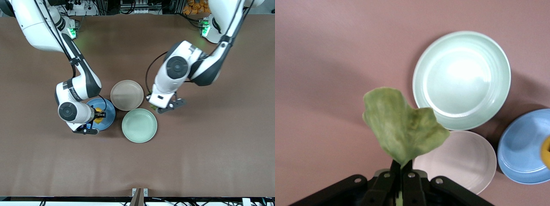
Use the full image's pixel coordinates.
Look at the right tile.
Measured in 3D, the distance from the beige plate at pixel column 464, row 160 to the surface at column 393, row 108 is 323 mm.
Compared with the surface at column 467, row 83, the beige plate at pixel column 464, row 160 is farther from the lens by 55 mm.
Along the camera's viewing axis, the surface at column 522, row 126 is 372 mm out.
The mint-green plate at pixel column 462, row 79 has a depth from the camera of 343 mm.
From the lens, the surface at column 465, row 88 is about 348 mm away.
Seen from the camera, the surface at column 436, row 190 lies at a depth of 105 mm.
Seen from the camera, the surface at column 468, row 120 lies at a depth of 358 mm.
